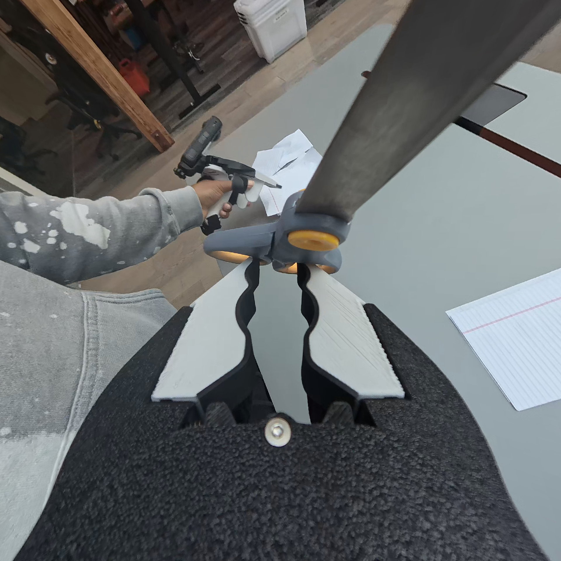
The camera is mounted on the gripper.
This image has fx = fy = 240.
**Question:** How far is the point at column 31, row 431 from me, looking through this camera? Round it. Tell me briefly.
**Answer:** Roughly 16 cm from the viewpoint.

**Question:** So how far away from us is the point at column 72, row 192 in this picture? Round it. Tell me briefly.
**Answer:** Approximately 286 cm.

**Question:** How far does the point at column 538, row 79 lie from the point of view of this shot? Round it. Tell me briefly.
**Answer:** 45 cm.

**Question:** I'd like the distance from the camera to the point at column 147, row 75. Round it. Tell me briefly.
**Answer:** The point at column 147, row 75 sits about 367 cm away.

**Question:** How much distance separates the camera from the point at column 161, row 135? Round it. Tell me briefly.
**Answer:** I'd estimate 235 cm.

